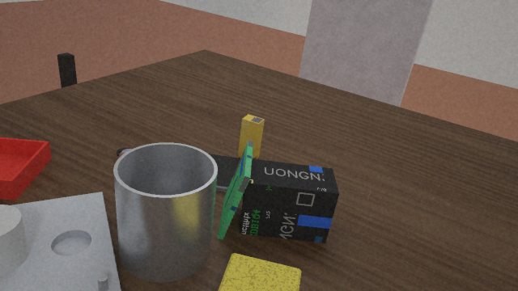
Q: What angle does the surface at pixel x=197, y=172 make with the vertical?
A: About 0 degrees
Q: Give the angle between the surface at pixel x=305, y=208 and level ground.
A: About 90 degrees
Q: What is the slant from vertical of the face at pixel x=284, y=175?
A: About 90 degrees
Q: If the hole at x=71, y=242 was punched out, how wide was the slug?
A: About 32 mm
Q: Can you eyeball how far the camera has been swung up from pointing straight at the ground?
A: About 61 degrees
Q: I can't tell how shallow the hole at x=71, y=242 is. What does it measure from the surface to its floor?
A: About 8 mm
